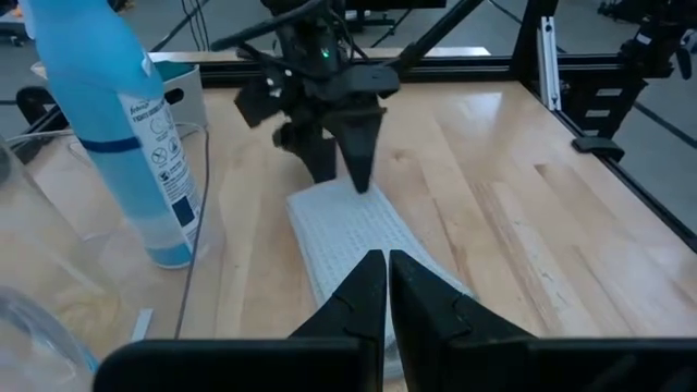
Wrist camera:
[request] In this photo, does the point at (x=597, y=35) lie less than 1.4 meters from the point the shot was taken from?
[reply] No.
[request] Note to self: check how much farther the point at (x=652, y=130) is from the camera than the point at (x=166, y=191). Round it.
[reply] The point at (x=652, y=130) sits 1.8 meters further back.
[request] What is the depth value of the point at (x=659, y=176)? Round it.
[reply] 1.7 meters or so.
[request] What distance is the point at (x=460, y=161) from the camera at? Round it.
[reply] Depth: 0.4 meters.
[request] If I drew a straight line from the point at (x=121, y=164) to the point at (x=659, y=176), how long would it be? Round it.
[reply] Looks like 2.2 meters.
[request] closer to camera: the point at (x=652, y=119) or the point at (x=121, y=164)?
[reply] Pretty sure it's the point at (x=121, y=164).
